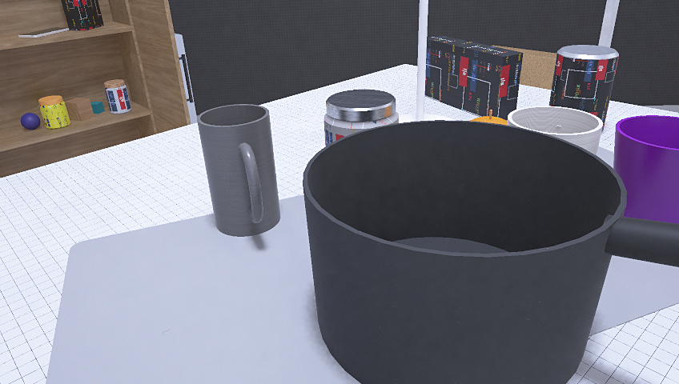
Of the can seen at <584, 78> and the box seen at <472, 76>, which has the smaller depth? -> The can.
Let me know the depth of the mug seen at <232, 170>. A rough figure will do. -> About 18 inches.
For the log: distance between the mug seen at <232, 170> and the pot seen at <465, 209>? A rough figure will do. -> About 8 inches.
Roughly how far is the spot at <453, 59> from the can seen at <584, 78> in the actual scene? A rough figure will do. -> About 8 inches.
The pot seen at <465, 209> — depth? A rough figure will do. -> About 17 inches.
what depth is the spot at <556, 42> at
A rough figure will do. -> About 131 inches.
